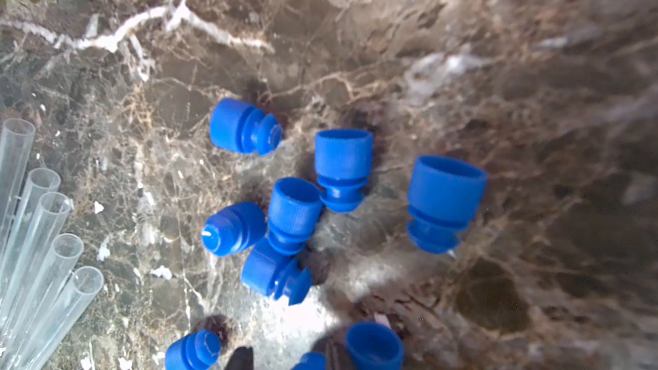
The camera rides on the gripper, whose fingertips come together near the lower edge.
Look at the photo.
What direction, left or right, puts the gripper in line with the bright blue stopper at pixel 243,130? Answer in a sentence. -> I'd say left.
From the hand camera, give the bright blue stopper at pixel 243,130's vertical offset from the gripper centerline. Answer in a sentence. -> Go 2.0 in up.
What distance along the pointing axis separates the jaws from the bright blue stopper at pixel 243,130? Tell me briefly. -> 1.4 in along the approach axis.
